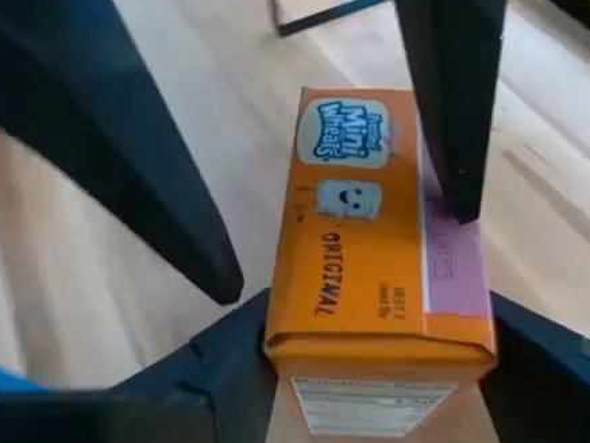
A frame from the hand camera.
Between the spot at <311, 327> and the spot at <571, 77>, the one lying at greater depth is the spot at <571, 77>.
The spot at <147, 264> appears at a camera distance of 0.23 metres.
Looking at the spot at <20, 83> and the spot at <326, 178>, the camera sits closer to the spot at <20, 83>.
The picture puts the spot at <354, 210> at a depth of 0.09 metres.
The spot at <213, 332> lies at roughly 0.08 metres from the camera.
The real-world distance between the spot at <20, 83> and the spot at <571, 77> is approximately 0.32 metres.
